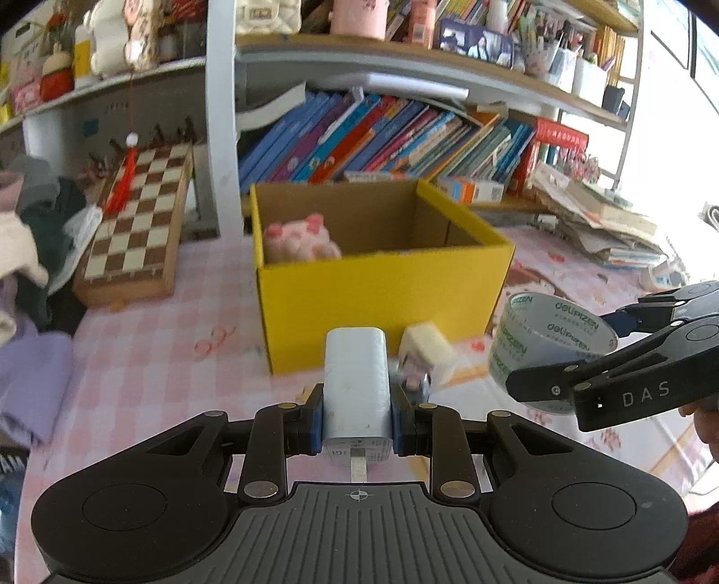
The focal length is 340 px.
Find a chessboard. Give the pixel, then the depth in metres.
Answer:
(134, 224), 0.371 metres

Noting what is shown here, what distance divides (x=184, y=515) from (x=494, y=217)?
768 mm

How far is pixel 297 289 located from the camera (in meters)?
0.251

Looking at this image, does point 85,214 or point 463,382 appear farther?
point 85,214

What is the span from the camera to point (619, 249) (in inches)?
20.98

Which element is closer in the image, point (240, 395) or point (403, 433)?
point (403, 433)

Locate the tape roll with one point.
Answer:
(545,346)

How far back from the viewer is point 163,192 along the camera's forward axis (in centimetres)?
40.3

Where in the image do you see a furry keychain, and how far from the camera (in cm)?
(425, 354), 28.7 cm

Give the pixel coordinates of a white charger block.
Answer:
(357, 382)

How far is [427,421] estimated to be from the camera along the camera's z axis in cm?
10.0

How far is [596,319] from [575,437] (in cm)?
13.9

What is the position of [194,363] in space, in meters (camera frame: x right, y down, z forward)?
(-0.166, 0.053, 0.304)

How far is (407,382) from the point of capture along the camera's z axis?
0.836 ft

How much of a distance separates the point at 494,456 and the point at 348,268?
19.1 cm

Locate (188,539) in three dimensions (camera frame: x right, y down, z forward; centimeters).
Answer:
(-3.0, 3.9, 4.2)

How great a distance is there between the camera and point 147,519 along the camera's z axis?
0.144 feet

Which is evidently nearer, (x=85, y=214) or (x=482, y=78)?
(x=85, y=214)

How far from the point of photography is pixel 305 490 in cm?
6.0

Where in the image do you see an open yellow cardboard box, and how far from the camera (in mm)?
(377,292), 276 mm

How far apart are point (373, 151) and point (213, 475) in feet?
2.021

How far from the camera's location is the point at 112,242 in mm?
354
